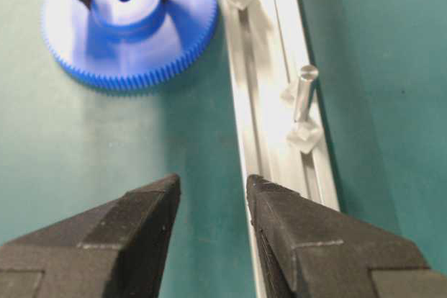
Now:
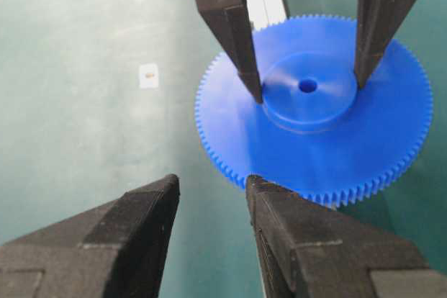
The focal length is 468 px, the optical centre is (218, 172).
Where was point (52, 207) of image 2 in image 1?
[29, 168]
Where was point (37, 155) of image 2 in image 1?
[9, 107]
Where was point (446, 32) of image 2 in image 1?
out of view
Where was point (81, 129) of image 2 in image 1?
[58, 80]
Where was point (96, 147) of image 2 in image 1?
[75, 101]
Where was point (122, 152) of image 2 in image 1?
[103, 107]
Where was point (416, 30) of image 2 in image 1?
out of view
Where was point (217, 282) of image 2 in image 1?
[205, 255]
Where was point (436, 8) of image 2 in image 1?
out of view
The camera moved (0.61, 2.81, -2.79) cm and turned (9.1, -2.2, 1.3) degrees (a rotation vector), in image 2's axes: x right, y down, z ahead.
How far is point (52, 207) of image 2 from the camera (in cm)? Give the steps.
Same point in image 1: (29, 168)
Lens distortion: small
With the camera's turn undone = (29, 168) rotated by (-9.1, 2.2, -1.3) degrees = (48, 246)
Disparity in y = 246 - 207 = 39 px
Pixels from centre = 246 - 172 = 74 px
Depth = (focal length * move down - pixels from centre * move ahead) / disparity = (468 * 2.81 - 74 * (-2.79)) / 39 = (1315.08 - (-206.46)) / 39 = 1521.54 / 39 = 39.0 cm
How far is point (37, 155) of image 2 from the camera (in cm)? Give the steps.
Same point in image 1: (9, 107)
Lens distortion: small
With the camera's turn undone = (9, 107) rotated by (-9.1, 2.2, -1.3) degrees = (31, 187)
Disparity in y = 187 - 155 = 32 px
Pixels from centre = 187 - 172 = 15 px
Depth = (focal length * move down - pixels from centre * move ahead) / disparity = (468 * 2.81 - 15 * (-2.79)) / 32 = (1315.08 - (-41.85)) / 32 = 1356.93 / 32 = 42.4 cm
